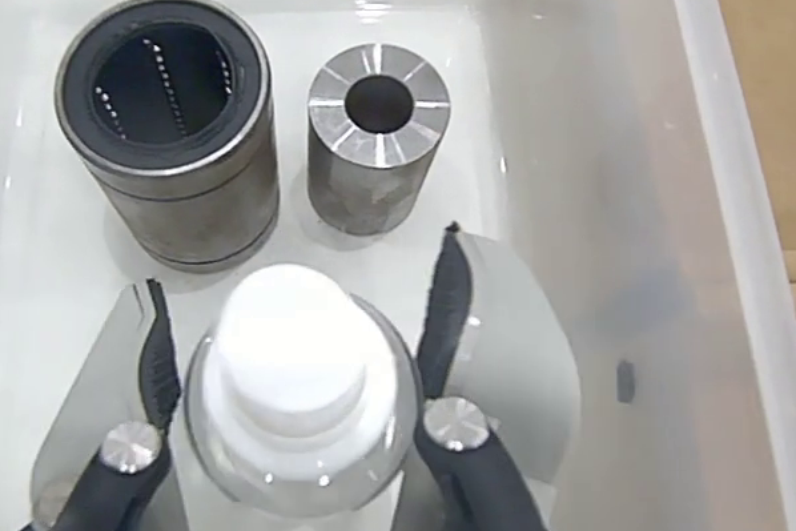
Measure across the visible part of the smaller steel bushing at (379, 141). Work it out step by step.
True span ≈ 3.5 cm
Edge pixels: (308, 141), (441, 141)
Apparent span = 441 - 308 = 133 px
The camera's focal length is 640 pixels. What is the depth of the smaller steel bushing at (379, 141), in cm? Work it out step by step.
Depth = focal length × true span / apparent span = 640 × 3.5 / 133 = 16.8 cm
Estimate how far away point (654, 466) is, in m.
0.133
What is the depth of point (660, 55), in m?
0.131
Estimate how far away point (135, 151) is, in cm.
14.5
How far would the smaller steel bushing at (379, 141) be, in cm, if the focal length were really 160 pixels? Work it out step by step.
Depth = focal length × true span / apparent span = 160 × 3.5 / 133 = 4.2 cm
